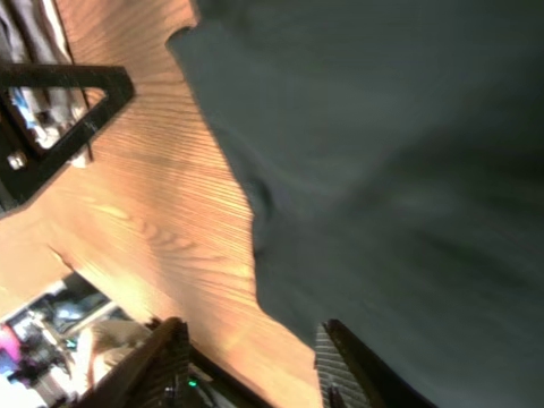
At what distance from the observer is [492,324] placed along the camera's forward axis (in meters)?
0.19

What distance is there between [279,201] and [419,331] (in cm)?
11.8

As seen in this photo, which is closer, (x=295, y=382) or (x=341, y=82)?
(x=341, y=82)

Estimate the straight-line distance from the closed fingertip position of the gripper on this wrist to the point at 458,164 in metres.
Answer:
0.12

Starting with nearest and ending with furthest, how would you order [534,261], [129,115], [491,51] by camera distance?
[491,51], [534,261], [129,115]

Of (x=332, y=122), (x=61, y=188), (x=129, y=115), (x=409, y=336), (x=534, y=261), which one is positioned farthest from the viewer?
(x=61, y=188)

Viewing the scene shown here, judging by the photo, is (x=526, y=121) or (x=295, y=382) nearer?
(x=526, y=121)

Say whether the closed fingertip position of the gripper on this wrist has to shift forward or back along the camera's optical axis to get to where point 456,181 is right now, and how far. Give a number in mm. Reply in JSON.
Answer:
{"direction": "forward", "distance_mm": 75}

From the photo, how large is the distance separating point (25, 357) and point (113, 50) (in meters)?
3.12

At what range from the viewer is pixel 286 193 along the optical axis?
245mm

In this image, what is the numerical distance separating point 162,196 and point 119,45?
143 millimetres

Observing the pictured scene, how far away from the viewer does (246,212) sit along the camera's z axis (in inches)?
11.20

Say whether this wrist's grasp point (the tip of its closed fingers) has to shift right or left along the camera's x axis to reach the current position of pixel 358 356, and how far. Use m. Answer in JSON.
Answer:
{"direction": "right", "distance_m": 0.022}

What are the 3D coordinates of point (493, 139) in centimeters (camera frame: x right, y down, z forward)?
(8.9, -2.6, 15.2)

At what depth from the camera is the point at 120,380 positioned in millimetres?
60

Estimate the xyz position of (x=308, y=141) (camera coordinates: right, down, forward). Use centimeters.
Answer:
(2.1, -3.6, 21.4)

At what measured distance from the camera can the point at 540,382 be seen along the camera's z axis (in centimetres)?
18.6

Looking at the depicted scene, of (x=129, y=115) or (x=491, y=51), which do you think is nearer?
(x=491, y=51)

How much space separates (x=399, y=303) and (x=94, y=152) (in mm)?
380

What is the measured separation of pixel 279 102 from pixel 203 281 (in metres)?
0.24

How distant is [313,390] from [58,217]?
613 mm

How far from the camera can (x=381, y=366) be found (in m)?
0.07

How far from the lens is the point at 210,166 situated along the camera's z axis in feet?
0.95

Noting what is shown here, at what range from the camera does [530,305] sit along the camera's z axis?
172mm

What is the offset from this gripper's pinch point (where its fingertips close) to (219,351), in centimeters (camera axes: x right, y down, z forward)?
(-6.0, 14.7, 35.3)

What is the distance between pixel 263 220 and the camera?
0.902 feet

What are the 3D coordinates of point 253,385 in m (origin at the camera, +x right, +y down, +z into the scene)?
(-0.022, 0.210, 0.424)
